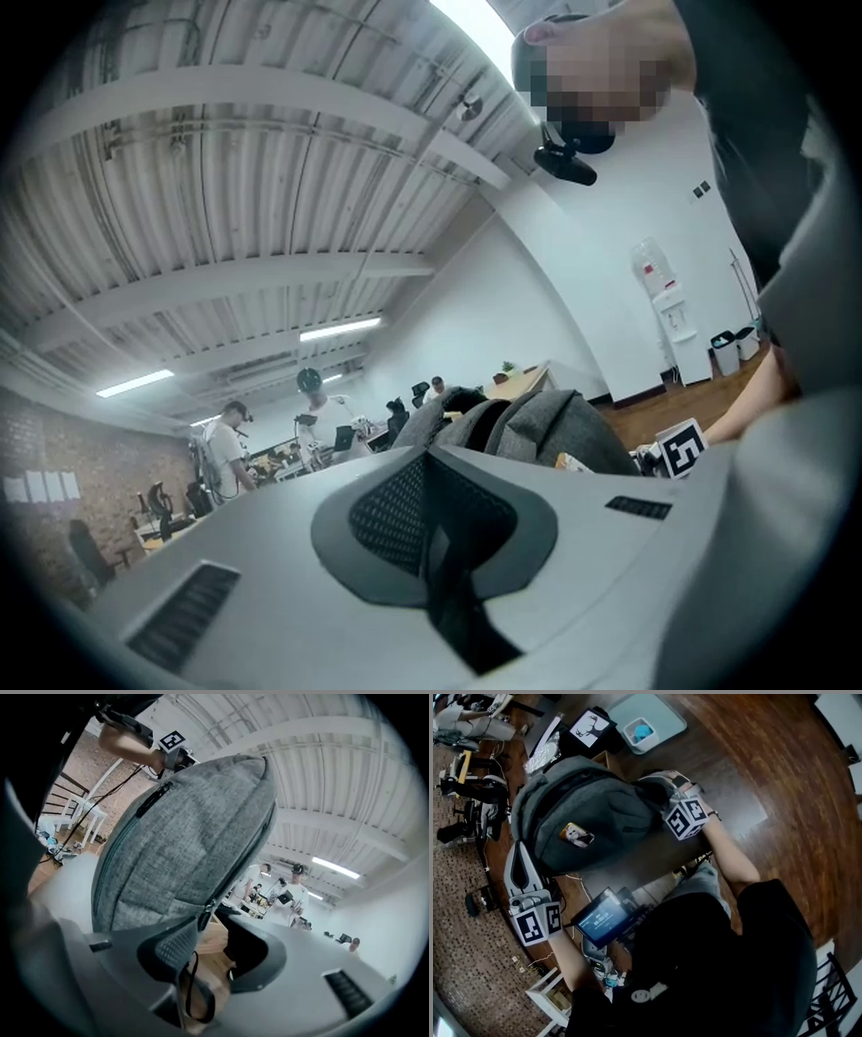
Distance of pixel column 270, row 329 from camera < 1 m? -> No.
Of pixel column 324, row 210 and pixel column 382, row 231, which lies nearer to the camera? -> Pixel column 324, row 210.
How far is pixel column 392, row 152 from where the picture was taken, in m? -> 1.33 m.
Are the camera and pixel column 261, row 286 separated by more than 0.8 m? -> Yes.
